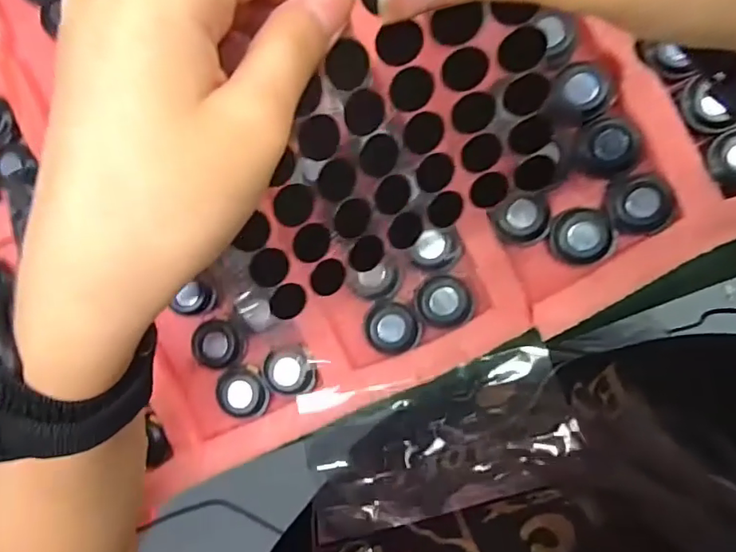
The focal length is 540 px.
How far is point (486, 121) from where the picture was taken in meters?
0.180

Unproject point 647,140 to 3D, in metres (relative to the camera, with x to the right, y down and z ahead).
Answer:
(0.133, -0.065, 0.287)

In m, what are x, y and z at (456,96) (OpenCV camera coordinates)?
(0.026, -0.054, 0.173)

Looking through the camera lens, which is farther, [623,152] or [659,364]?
[623,152]

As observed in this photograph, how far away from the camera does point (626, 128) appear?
0.936 feet

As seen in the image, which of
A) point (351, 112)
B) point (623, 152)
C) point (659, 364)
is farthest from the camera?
point (623, 152)

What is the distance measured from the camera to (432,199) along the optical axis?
0.627ft

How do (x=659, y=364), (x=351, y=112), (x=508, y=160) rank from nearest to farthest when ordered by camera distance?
(x=351, y=112)
(x=508, y=160)
(x=659, y=364)

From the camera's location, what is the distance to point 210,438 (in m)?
0.298

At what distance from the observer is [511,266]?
0.956 ft

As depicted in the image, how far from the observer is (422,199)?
0.190 meters

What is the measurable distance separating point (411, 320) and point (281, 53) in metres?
0.182

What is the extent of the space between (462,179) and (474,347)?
4.79 inches

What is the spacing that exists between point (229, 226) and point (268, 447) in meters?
0.197

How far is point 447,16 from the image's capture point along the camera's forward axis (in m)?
0.155

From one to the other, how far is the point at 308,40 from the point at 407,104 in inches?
1.66

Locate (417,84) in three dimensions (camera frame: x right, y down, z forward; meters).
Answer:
(0.014, -0.057, 0.168)

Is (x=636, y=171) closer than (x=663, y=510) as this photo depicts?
No

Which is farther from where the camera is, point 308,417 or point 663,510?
point 308,417

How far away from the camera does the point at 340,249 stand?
7.20 inches

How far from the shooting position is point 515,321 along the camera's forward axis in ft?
0.941

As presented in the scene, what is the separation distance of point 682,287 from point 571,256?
0.079 metres

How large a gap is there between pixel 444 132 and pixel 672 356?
0.509 ft
